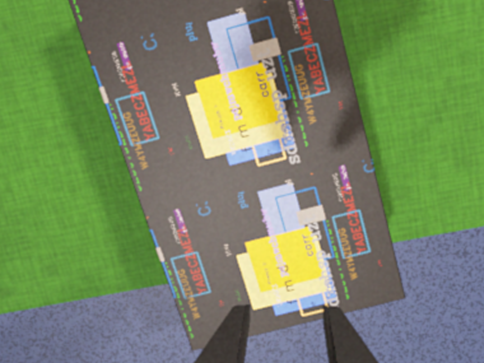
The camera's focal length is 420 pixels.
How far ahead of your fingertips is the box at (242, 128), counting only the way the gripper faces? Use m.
The along-axis distance from the fingertips to the box at (242, 128) works out to 0.084 metres.
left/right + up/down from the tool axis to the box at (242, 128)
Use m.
Along its own axes, the gripper should go toward the box at (242, 128) by 0.021 metres left and 0.042 metres up.
